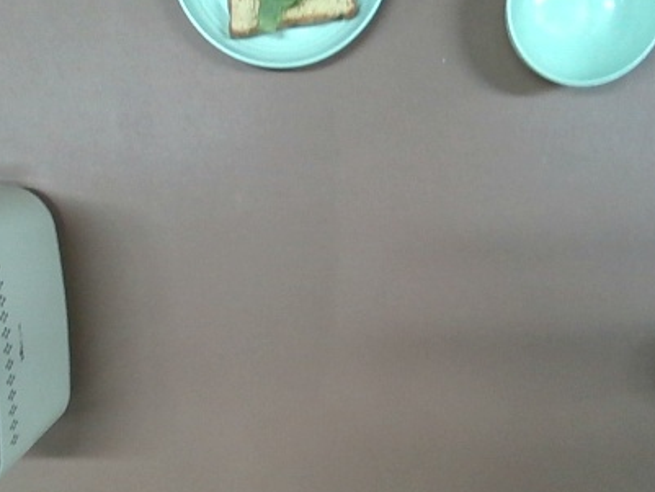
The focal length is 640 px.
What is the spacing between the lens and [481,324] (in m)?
0.644

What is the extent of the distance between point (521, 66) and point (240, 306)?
0.352m

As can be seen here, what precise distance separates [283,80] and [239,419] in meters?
0.344

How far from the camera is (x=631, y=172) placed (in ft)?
2.060

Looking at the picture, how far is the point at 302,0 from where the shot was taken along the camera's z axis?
1.899ft

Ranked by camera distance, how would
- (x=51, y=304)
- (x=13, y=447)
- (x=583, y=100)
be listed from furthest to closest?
(x=583, y=100) → (x=51, y=304) → (x=13, y=447)

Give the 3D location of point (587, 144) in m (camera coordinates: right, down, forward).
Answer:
(0.246, -0.095, 0.624)

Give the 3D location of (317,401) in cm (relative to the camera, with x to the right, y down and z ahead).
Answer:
(-1.1, 16.2, 65.1)

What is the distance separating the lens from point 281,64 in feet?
1.931

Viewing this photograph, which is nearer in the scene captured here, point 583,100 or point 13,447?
point 13,447

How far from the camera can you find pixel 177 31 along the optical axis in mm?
603

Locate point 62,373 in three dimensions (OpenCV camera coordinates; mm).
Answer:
(-262, 126, 604)

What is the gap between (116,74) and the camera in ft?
1.990

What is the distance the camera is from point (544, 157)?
0.625 metres

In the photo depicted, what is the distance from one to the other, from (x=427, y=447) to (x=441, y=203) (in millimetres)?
254

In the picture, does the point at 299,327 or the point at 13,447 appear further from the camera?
the point at 299,327

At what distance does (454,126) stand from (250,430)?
1.211 feet

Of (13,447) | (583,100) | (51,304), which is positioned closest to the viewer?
(13,447)

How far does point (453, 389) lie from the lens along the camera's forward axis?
0.652 m

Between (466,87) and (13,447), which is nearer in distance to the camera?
(13,447)

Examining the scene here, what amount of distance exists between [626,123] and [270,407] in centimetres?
44.5

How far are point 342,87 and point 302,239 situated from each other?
14.8 centimetres

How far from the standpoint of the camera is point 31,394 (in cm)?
53.5
